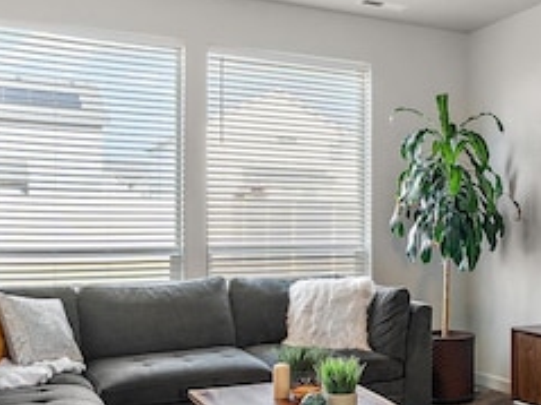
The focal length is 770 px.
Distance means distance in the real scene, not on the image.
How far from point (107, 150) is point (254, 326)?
1.43m

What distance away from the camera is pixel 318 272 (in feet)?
18.3

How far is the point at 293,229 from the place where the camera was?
18.1 ft

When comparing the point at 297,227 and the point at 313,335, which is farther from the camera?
the point at 297,227

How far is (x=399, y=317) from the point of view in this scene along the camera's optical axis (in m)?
4.50

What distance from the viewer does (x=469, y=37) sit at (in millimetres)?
5962

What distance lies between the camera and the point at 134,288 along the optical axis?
4.72 metres

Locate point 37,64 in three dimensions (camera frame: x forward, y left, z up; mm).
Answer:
(4971, 1340, 817)

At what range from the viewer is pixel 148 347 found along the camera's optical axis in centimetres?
454

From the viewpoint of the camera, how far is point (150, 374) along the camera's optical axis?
12.9ft

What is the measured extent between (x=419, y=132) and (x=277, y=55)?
3.70ft

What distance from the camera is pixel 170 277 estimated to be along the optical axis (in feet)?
17.2

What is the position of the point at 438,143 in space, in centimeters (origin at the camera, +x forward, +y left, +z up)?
(502, -112, 39)

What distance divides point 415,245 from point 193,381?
2000 mm

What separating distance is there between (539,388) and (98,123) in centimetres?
312

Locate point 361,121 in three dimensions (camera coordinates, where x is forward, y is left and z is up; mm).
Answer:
(5709, -683, 604)

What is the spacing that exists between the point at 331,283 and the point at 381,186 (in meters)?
1.17

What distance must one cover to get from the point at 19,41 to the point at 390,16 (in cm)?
246

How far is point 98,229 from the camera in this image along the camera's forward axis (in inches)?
199

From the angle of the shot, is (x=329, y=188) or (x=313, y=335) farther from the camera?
(x=329, y=188)
